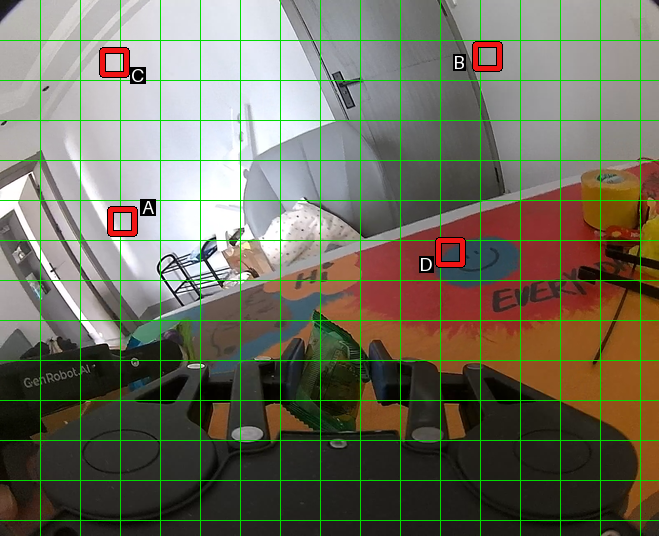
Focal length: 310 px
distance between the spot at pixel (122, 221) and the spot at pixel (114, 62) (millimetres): 1383
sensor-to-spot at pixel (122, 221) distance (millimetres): 2173
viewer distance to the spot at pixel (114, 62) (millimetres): 1432
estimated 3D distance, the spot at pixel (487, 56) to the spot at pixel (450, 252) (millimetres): 1436
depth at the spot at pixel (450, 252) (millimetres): 345
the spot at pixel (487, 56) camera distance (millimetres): 1116
